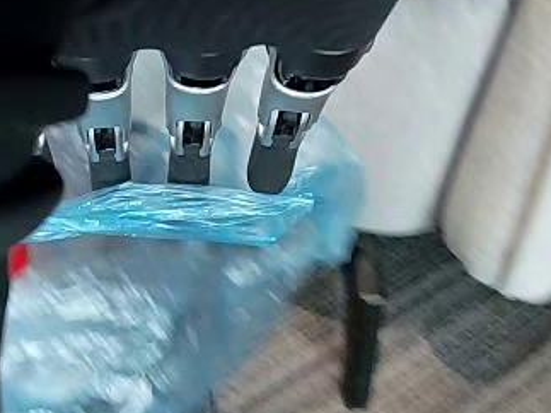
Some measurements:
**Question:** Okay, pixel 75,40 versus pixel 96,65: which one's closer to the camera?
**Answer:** Pixel 75,40

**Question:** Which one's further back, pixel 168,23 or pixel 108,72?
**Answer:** Pixel 108,72

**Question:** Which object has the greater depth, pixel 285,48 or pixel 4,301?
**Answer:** Pixel 285,48

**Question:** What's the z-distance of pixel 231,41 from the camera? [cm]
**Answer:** 8 centimetres

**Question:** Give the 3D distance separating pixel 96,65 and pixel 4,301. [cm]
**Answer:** 5 centimetres

